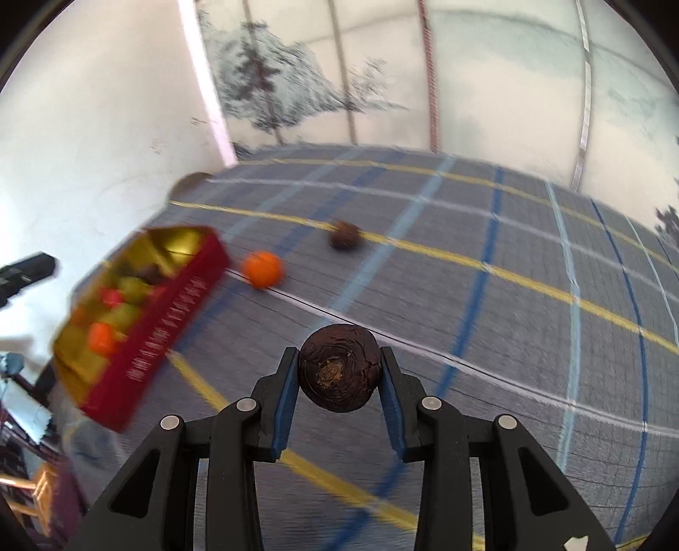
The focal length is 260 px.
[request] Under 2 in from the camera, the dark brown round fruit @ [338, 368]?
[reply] no
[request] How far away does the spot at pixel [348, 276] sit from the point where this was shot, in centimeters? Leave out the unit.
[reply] 24.3
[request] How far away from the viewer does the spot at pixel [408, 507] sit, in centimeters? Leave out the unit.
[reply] 10.3
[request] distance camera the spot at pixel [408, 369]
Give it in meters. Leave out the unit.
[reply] 0.169
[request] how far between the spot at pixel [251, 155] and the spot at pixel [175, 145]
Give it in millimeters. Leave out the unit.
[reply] 1166
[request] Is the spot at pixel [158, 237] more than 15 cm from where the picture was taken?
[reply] yes
